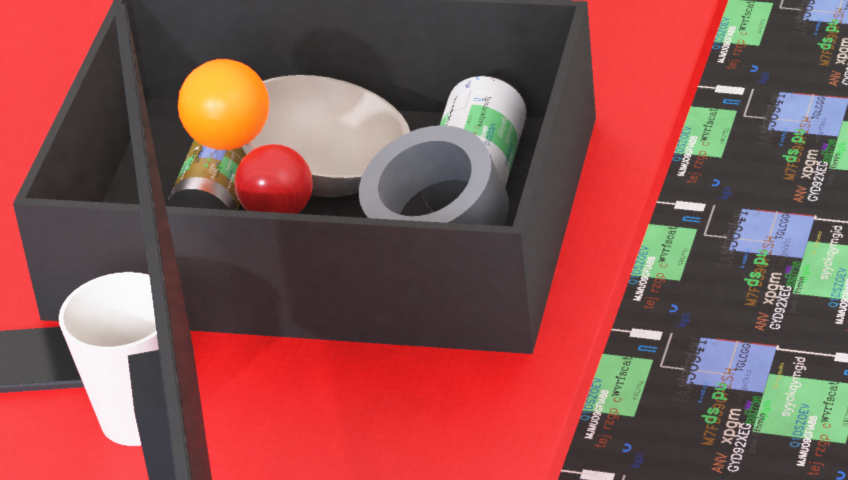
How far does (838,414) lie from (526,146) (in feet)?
2.84

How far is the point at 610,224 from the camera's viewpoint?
7.719 ft

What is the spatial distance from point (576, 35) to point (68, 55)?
510mm

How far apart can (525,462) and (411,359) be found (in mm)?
149

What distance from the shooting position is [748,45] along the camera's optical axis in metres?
3.71

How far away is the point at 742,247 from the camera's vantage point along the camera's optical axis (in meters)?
3.41

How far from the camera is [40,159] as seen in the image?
2.29 m

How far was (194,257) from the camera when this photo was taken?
7.380 ft

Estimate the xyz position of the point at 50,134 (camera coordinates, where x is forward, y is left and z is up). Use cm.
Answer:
(231.7, 29.6, 8.4)

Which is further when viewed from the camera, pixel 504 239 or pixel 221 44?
pixel 221 44

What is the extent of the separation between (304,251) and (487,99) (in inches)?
9.82

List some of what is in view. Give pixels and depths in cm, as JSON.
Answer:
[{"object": "bowl", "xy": [329, 128], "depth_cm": 245.2}]

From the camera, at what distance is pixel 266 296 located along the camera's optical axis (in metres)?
2.26

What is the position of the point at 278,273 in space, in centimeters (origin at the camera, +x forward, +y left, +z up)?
(224.2, 11.2, -2.6)

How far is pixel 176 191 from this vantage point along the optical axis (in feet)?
7.72

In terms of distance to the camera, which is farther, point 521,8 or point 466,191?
point 521,8

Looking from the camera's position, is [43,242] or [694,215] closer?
[43,242]

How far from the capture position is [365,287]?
2.23 metres
